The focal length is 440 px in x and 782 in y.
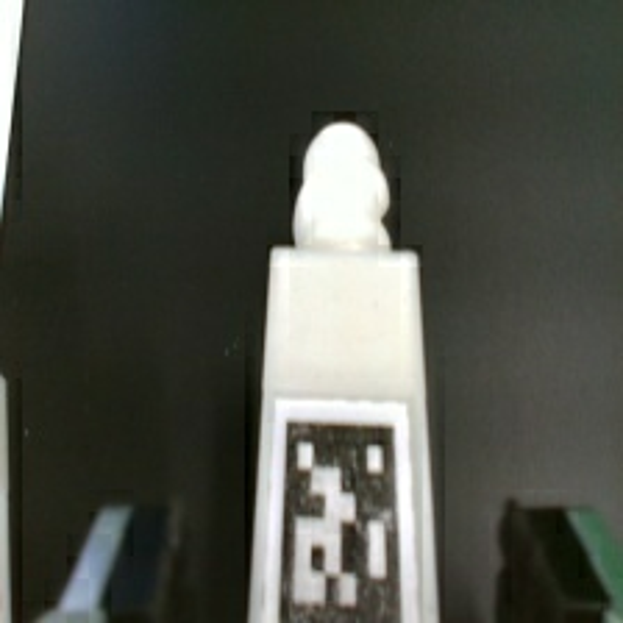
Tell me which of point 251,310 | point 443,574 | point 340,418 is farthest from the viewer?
point 251,310

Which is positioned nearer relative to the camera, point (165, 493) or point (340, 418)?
point (340, 418)

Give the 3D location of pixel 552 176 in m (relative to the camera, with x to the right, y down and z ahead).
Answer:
(0.073, -0.023, 0.136)

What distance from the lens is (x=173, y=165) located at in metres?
0.138

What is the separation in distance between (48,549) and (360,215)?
0.277ft

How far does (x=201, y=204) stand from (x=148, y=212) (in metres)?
0.016

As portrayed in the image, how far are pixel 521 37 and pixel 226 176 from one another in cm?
10.7

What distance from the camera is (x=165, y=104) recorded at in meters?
0.146

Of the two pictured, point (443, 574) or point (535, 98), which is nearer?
point (443, 574)

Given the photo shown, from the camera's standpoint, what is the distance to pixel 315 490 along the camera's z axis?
0.076m

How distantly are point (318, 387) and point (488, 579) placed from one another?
5.1 centimetres

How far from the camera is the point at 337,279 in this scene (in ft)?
0.288

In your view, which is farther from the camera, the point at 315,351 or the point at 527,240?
the point at 527,240

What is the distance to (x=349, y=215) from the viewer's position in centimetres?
9.9

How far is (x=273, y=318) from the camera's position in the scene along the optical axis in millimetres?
86

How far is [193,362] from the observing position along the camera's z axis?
0.384 feet

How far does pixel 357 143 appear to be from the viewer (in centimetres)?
10.7

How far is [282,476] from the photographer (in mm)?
77

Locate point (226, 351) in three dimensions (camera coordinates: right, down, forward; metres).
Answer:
(-0.024, 0.007, 0.118)

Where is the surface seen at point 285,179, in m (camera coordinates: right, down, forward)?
(-0.010, -0.022, 0.136)

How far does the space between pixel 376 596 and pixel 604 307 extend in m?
0.091

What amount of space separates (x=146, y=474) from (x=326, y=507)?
0.055 meters

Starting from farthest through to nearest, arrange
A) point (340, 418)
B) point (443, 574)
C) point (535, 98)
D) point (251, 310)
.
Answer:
point (535, 98) → point (251, 310) → point (443, 574) → point (340, 418)
